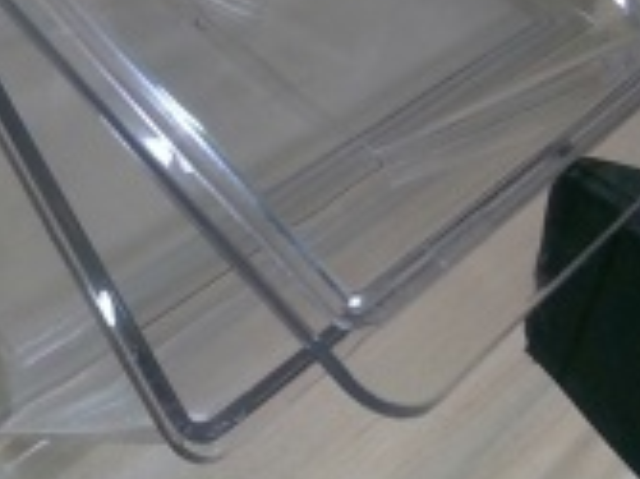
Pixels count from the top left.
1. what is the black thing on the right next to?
it's next to the clear plastic containers.
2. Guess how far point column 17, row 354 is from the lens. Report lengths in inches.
6.6
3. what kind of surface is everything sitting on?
a light wood-look surface
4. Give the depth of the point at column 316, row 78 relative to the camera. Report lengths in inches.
10.0
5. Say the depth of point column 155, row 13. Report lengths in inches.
9.9
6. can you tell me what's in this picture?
it's a slightly blurry close-up of clear plastic containers on a pale wood-grain surface, with a black object at the right edge.
